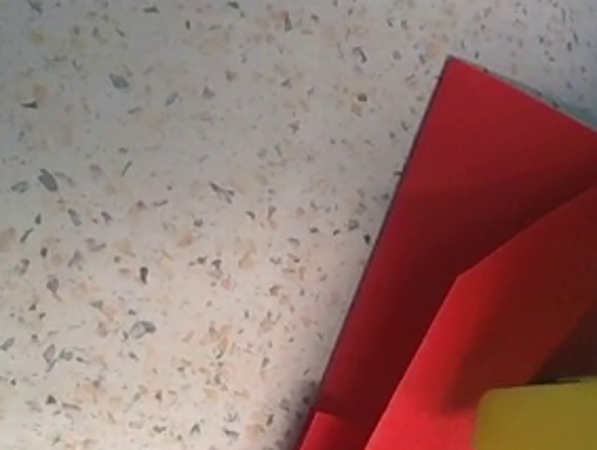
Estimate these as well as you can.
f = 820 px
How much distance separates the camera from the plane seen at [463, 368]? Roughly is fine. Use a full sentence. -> In camera coordinates, the plane seen at [463, 368] has a depth of 21 cm.
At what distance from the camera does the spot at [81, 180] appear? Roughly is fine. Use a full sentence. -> From where the picture was taken, the spot at [81, 180] is about 17 cm away.
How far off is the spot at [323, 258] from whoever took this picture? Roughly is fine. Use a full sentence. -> The depth at the spot at [323, 258] is 20 cm.
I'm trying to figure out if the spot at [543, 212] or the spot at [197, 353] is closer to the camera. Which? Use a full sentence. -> Checking the spot at [543, 212] against the spot at [197, 353], the one with less depth is the spot at [197, 353].
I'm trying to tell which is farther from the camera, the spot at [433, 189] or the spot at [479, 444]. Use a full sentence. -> Ranking the spot at [433, 189] and the spot at [479, 444] by depth, the farther comes out as the spot at [433, 189].
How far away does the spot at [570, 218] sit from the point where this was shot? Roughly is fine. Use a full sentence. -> The spot at [570, 218] sits 21 cm from the camera.
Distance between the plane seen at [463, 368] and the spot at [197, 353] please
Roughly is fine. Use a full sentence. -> The distance separating the plane seen at [463, 368] and the spot at [197, 353] is roughly 6 cm.
